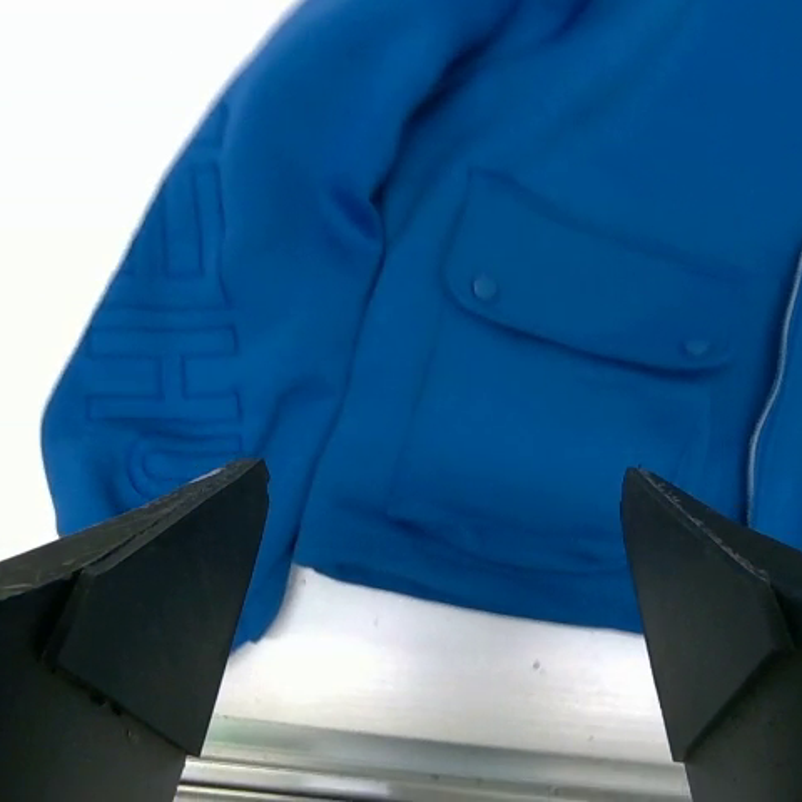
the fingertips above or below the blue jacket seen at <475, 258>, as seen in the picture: below
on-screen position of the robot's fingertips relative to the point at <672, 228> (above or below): below
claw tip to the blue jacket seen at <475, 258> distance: 21.0 centimeters
